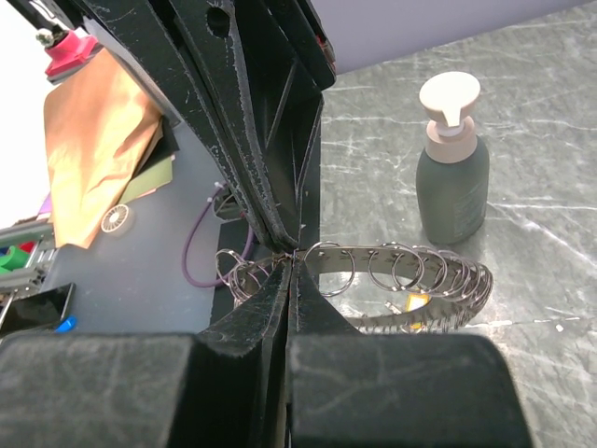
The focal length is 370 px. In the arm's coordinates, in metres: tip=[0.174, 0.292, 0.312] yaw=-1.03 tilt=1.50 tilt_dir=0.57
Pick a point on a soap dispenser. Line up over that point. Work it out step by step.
Soap dispenser: at (452, 168)
Spot straight below the gripper: (292, 267)
Offset right in the image ≈ 0.096 m
Offset up in the image ≈ 0.173 m
Image right, in the arm's axes = (cos(yaw), sin(yaw)) = (cos(-1.03), sin(-1.03)) = (0.515, -0.857)
Image up, in the arm's axes = (-sin(yaw), cos(yaw)) = (0.857, 0.515)
Move = offset right × image right + offset up × image up = 0.096 × (0.515, -0.857) + 0.173 × (0.857, 0.515) = (0.198, 0.007) m
New position = tip + move = (0.174, 0.292) + (0.198, 0.007) = (0.372, 0.299) m
Distance to move = √(0.198² + 0.007²) = 0.198 m
Already lined up (within 0.02 m)? 0.198 ≥ 0.02, so no
